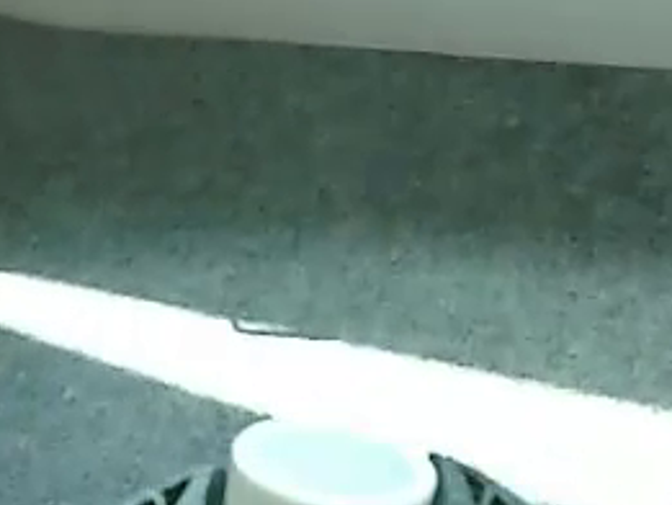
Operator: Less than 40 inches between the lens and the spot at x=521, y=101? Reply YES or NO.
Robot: YES
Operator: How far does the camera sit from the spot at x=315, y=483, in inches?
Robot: 4.6 inches
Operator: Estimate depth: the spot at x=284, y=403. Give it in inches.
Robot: 18.4 inches
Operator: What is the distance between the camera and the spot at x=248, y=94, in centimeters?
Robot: 60.0 centimeters
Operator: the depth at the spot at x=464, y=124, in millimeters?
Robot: 533 millimeters
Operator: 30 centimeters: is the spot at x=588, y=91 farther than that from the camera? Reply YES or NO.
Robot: YES
